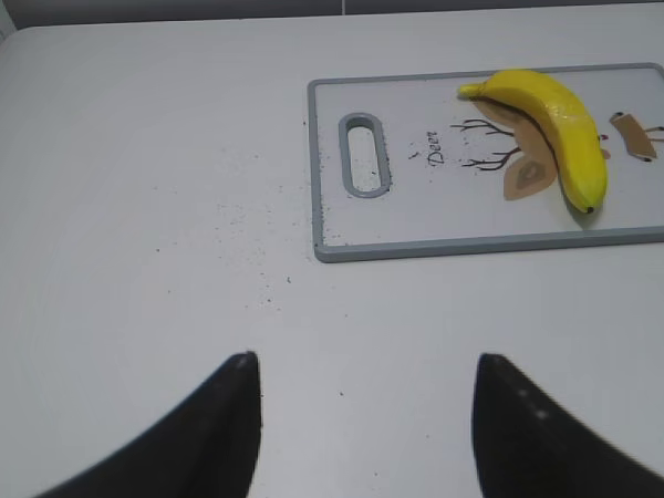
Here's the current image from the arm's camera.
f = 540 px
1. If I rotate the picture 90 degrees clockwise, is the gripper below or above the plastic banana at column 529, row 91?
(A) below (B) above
(B) above
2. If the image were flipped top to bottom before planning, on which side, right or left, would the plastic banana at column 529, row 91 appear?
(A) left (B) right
(B) right
